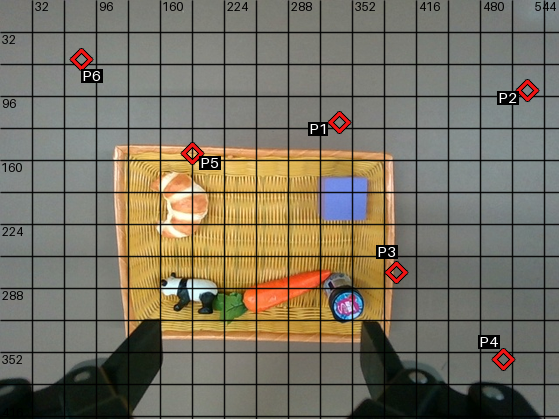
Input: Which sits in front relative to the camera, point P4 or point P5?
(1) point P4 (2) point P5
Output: 2
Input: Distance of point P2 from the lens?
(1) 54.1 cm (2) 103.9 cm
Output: 1
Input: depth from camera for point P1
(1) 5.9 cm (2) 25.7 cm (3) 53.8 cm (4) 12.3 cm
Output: 3
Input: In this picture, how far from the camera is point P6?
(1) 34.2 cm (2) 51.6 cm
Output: 2
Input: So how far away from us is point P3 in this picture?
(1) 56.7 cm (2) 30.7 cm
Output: 1
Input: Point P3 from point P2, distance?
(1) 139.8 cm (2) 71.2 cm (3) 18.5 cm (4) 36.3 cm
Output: 4
